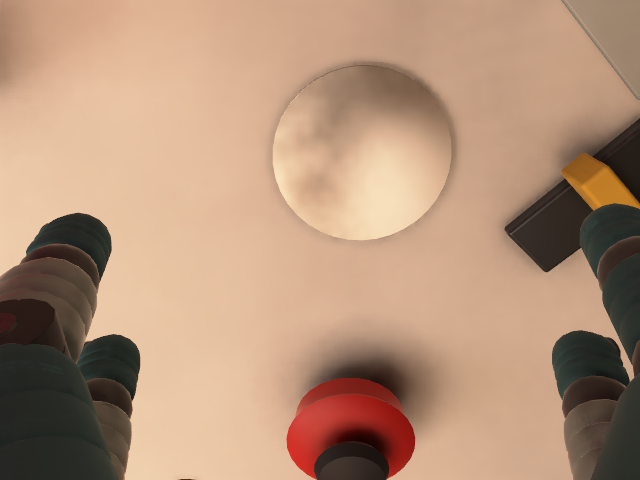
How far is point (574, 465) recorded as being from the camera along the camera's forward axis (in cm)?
10.0

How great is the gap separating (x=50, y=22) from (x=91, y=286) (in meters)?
0.18

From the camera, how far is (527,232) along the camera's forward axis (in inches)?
9.76

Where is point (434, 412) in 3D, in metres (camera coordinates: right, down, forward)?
(0.076, 0.115, 0.316)

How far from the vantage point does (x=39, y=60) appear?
8.91 inches

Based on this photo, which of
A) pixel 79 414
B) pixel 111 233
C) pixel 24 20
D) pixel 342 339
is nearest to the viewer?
pixel 79 414

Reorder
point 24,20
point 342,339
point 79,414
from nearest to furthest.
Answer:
1. point 79,414
2. point 24,20
3. point 342,339

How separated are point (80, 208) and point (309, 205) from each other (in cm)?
12.5

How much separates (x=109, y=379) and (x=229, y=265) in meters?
0.15

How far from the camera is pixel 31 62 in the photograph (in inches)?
8.93

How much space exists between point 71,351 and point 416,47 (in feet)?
0.64

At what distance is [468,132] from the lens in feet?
0.77

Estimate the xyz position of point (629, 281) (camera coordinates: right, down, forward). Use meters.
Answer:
(0.055, 0.007, 0.085)

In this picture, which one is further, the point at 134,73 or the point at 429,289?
the point at 429,289

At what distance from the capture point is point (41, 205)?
0.850ft

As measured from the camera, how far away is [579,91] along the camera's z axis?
0.740ft

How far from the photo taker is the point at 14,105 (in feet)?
0.77

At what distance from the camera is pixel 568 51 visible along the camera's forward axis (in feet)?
0.71

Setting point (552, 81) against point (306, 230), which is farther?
point (306, 230)

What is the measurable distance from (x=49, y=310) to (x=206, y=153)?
0.583ft

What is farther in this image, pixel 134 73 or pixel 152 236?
pixel 152 236

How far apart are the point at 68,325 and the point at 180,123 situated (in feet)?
0.57

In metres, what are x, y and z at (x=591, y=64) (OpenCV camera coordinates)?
(0.126, -0.081, 0.220)
